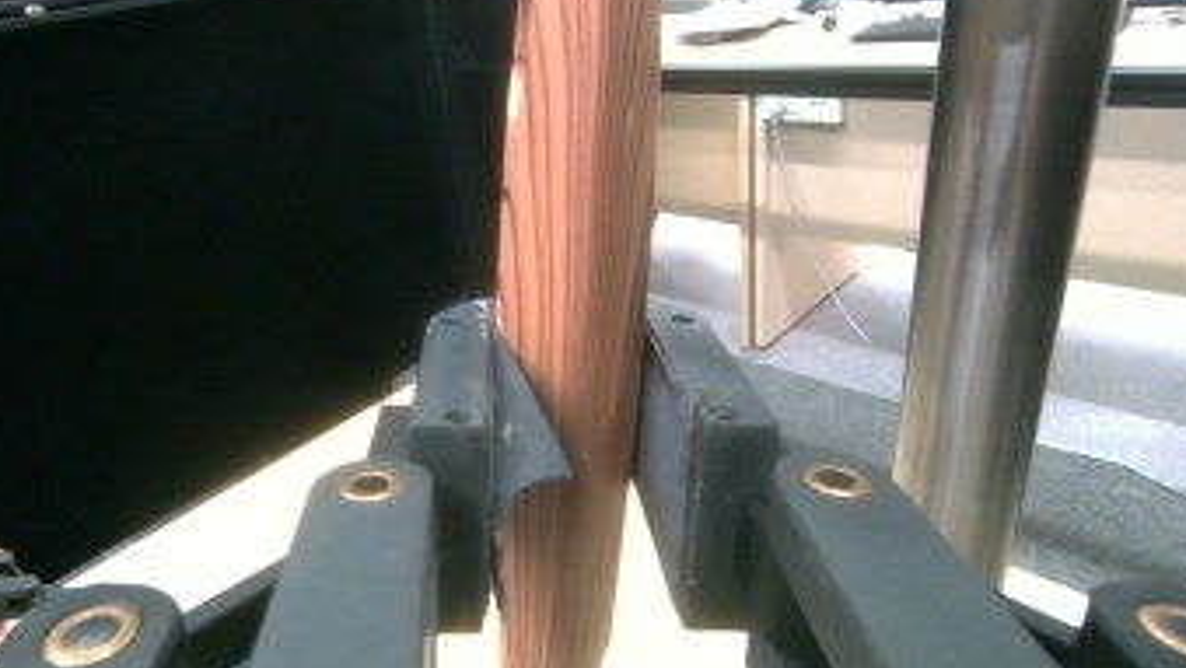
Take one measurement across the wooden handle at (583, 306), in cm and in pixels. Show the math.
True span: about 1.7 cm
Endpoints: (500, 302), (643, 310)
Apparent span = sqrt((643 - 500)^2 + (310 - 302)^2) = 143 px
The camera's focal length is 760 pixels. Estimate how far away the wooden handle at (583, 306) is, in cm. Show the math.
Depth = focal length * true span / apparent span = 760 * 1.7 / 143 = 9.0 cm
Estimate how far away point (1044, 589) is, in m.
0.425
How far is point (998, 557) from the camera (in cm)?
10.3
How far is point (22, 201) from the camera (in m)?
1.146
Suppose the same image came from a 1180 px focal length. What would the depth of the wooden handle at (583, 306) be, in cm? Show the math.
Depth = focal length * true span / apparent span = 1180 * 1.7 / 143 = 14.0 cm
